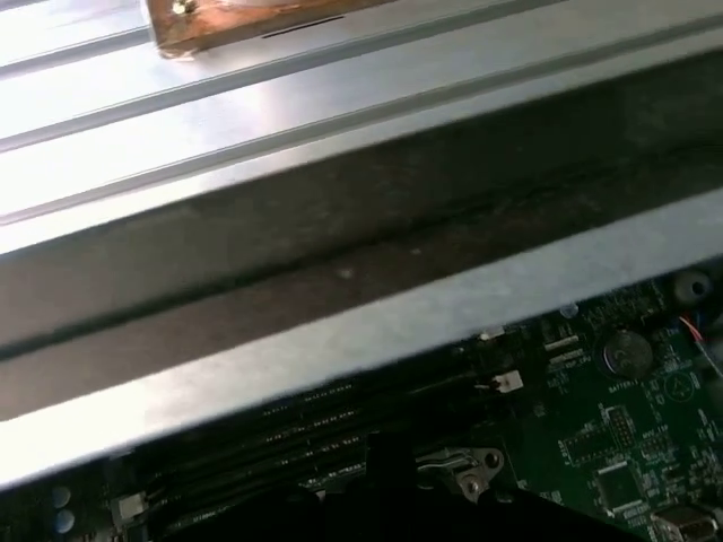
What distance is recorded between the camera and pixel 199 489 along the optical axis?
0.17 metres

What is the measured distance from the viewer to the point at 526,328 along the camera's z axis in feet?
0.61

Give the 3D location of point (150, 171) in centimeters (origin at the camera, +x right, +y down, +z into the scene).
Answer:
(-10.4, -5.2, 21.9)

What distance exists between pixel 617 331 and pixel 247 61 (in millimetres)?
215

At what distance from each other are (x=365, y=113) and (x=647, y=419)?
187mm

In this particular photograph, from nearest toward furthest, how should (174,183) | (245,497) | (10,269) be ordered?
(10,269), (245,497), (174,183)

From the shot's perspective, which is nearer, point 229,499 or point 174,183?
point 229,499

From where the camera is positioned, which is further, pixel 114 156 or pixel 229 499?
pixel 114 156

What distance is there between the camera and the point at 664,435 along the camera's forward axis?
0.18m

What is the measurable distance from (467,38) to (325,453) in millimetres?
213

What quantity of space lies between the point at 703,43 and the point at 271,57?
0.23 metres

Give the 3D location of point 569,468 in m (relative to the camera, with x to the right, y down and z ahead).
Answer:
(0.083, 0.077, 0.177)

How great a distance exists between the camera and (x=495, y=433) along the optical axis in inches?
7.04

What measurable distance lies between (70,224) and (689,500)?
297 millimetres

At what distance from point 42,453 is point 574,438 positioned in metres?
0.19

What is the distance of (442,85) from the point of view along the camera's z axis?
227 millimetres

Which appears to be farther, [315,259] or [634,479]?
[634,479]

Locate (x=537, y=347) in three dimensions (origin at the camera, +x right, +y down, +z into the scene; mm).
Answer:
(73, 29, 186)

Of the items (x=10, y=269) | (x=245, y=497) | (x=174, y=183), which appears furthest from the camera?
(x=174, y=183)

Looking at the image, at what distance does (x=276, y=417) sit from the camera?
0.581 ft

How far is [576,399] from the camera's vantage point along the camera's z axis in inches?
7.16

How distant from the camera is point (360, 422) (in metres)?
0.18

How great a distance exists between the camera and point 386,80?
0.23m
